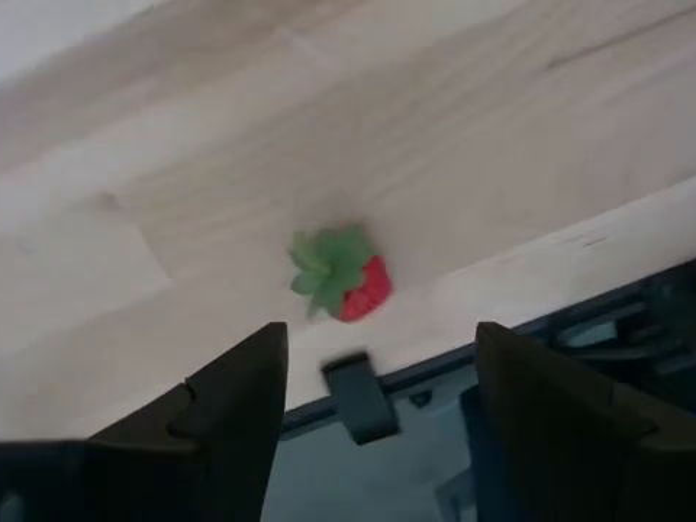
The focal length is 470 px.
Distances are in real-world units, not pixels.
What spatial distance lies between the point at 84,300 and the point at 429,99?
167 mm

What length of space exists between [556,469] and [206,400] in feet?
0.183

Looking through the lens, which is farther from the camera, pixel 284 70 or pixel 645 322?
pixel 645 322

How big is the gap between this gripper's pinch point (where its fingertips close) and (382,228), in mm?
96

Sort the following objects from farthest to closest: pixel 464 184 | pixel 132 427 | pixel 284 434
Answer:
pixel 284 434 → pixel 464 184 → pixel 132 427

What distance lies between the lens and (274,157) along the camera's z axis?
18.1cm

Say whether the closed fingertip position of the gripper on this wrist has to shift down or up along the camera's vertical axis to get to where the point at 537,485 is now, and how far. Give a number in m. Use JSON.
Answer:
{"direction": "down", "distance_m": 0.018}

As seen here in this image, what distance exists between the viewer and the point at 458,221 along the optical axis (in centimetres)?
20.1

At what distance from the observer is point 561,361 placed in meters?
0.083

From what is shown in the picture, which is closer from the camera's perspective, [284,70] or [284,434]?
[284,70]

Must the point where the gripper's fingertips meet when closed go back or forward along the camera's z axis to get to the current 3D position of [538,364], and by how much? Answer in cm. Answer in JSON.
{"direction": "back", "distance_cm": 2.8}

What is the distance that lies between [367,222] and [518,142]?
0.222ft

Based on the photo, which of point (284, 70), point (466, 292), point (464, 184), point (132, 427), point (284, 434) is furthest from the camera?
point (284, 434)

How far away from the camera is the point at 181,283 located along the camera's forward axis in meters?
0.203

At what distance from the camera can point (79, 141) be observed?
0.171 m

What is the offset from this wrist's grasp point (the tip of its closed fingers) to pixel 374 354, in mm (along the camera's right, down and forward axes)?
(4, 26, 122)

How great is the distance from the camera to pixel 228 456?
6.6 centimetres

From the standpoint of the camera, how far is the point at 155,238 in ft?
0.630

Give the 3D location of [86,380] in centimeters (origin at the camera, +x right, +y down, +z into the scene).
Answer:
(-12.7, 5.8, 22.3)

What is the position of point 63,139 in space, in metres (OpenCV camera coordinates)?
(-0.105, -0.044, 0.170)

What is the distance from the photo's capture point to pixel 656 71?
0.586ft

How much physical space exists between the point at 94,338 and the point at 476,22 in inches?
8.11

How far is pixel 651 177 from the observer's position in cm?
20.0

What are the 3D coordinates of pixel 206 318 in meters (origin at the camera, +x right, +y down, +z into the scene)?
(-0.064, 0.026, 0.213)

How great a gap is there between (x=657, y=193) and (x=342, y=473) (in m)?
0.218

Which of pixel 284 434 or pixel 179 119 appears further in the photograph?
pixel 284 434

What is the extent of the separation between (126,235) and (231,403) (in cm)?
14.6
